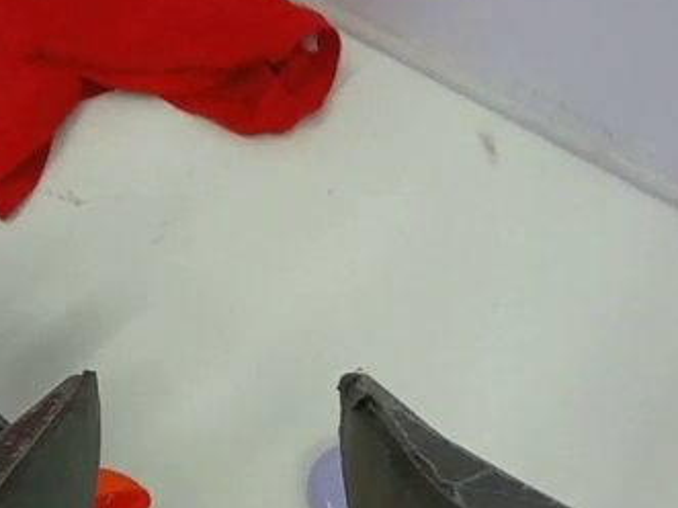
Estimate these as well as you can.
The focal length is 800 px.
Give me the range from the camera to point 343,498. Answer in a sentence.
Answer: It's about 15.4 inches away.
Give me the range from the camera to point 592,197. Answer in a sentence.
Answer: It's about 22.5 inches away.
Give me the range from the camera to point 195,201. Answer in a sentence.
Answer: It's about 20.6 inches away.
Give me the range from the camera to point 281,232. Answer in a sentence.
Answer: It's about 20.3 inches away.
